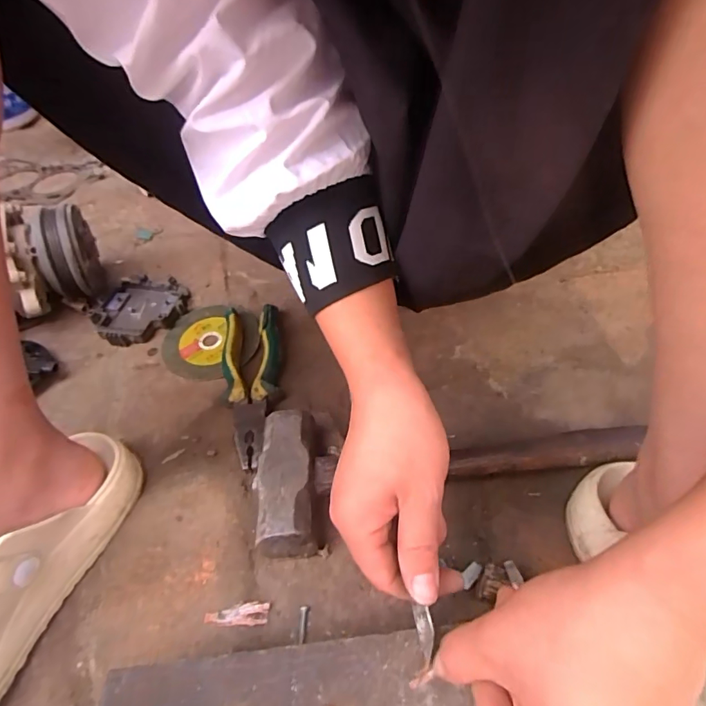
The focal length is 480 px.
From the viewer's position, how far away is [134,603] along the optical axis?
0.333 meters

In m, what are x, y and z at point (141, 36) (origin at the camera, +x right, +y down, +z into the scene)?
(-0.098, -0.147, 0.225)

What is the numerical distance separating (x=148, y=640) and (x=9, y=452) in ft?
0.495

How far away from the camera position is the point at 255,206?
0.262 meters

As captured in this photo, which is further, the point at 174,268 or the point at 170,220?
the point at 170,220

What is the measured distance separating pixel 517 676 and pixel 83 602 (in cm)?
29.9

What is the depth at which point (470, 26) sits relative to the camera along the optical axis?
19.1cm

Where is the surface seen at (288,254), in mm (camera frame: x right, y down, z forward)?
(-38, -58, 285)

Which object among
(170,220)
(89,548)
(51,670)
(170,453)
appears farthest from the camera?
(170,220)

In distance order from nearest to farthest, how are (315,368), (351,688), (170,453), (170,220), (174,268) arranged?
1. (351,688)
2. (170,453)
3. (315,368)
4. (174,268)
5. (170,220)

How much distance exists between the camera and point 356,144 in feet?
0.891

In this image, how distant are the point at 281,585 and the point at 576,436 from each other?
24.5cm

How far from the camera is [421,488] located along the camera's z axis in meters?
0.256

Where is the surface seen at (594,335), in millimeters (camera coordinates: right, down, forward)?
(238, -17, 478)

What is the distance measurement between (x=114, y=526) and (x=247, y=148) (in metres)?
0.294

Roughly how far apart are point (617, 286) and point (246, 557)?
46.1 cm

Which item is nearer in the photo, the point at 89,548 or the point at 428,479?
the point at 428,479

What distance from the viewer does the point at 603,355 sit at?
45.5cm

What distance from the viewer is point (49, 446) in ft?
1.093

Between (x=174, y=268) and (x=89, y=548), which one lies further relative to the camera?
(x=174, y=268)

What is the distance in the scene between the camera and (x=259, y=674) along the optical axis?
9.85 inches

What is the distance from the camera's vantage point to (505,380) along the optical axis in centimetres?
45.0

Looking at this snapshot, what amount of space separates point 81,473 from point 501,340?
0.386 metres
